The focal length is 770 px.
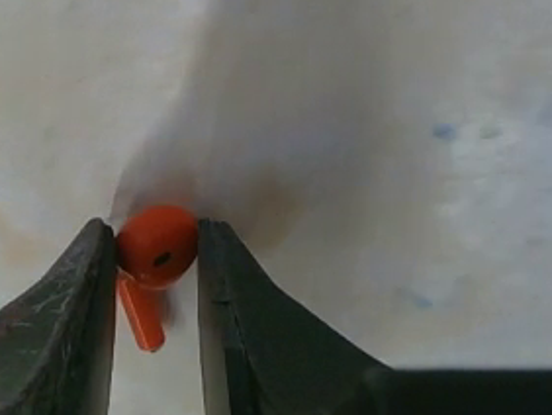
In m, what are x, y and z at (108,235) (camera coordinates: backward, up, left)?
(-0.133, -0.005, 0.029)

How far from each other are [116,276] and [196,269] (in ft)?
0.057

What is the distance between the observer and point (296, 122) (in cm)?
14.0

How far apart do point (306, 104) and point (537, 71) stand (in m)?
0.039

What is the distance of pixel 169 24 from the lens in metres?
0.134

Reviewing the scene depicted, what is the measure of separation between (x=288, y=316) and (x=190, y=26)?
2.39 inches

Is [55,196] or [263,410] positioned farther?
[55,196]

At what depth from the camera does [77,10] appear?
135 mm

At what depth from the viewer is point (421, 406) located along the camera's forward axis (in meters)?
0.036

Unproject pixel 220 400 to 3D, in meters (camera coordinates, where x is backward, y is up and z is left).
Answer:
(-0.101, -0.025, 0.007)

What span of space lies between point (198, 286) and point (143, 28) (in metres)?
0.049

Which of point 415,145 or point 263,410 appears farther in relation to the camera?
point 415,145

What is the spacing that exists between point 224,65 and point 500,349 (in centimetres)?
7.6

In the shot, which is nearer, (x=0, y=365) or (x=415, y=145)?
(x=0, y=365)

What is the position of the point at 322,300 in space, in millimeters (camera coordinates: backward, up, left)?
(-156, -18, -9)

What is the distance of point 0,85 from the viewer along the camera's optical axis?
0.143 m

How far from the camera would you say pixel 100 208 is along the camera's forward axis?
5.99 inches

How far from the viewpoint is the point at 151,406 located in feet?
0.566

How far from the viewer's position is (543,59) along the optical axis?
0.131 metres

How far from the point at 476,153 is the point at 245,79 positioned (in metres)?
0.042

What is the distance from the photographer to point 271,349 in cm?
8.6
